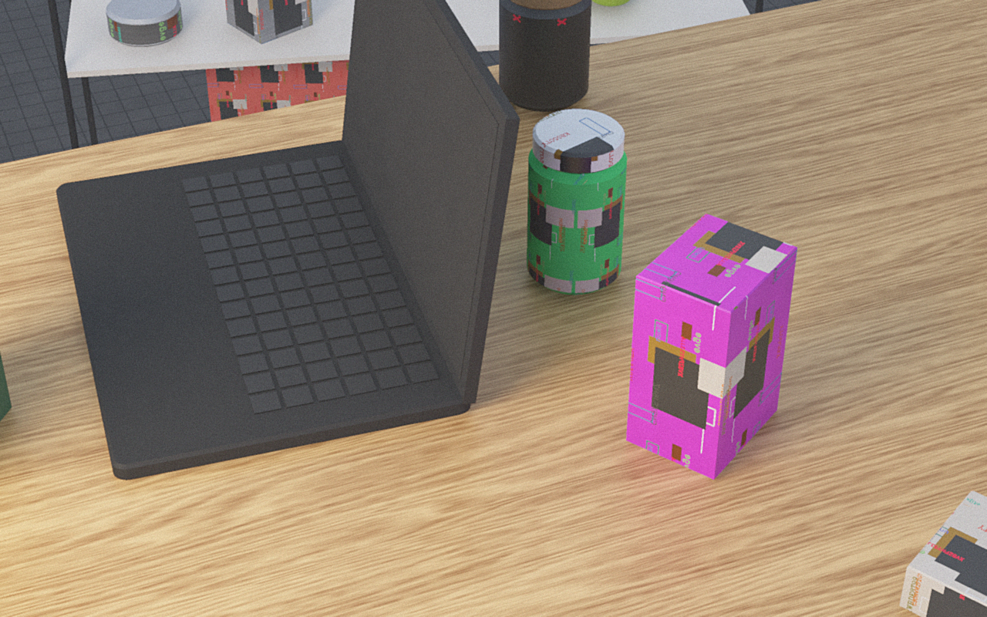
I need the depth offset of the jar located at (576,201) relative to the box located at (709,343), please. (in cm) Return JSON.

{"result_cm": 14.3}

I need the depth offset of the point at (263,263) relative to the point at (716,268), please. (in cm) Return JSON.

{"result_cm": 18.6}

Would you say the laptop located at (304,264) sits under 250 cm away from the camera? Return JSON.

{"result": true}

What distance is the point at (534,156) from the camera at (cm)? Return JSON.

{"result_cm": 110.5}

